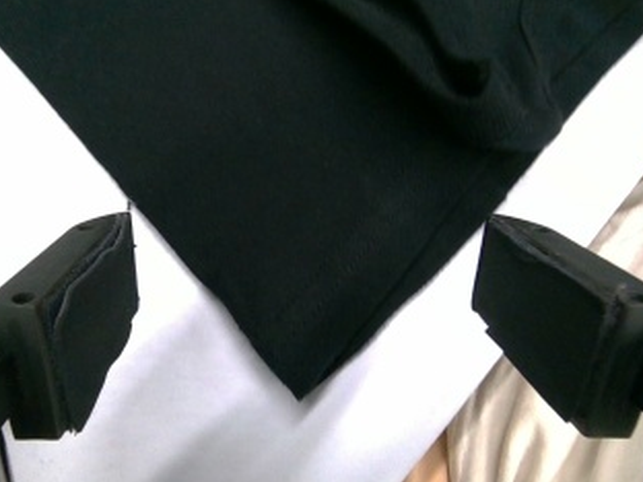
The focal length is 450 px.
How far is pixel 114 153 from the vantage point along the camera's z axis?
5.04 inches

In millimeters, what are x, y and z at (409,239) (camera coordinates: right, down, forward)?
(27, 0, 142)

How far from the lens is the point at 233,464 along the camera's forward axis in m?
0.11

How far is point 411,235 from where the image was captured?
14.3cm

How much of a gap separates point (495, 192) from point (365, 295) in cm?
5.7

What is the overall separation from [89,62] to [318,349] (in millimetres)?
114

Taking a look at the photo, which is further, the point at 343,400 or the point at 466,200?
the point at 466,200

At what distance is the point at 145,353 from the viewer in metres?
0.11

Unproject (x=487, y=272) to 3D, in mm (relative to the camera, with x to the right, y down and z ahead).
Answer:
(34, 7, 97)

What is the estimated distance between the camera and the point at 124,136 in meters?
0.13

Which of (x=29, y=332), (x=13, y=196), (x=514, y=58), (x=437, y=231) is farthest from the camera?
(x=514, y=58)

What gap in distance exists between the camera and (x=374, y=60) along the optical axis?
0.522ft

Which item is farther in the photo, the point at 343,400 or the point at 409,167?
the point at 409,167

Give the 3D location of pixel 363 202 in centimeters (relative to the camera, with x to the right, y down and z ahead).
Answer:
(1.3, -1.2, 14.3)

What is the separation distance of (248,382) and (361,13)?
0.13m

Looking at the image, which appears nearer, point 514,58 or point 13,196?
point 13,196

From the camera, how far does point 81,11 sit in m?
0.14

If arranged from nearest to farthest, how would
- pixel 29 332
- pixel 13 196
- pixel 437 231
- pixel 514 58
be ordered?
pixel 29 332, pixel 13 196, pixel 437 231, pixel 514 58

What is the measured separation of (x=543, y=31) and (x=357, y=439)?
162mm

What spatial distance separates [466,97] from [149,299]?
122 millimetres

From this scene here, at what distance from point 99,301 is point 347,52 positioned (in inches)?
4.75

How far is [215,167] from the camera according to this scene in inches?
5.31

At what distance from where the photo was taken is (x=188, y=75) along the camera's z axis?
0.462 ft
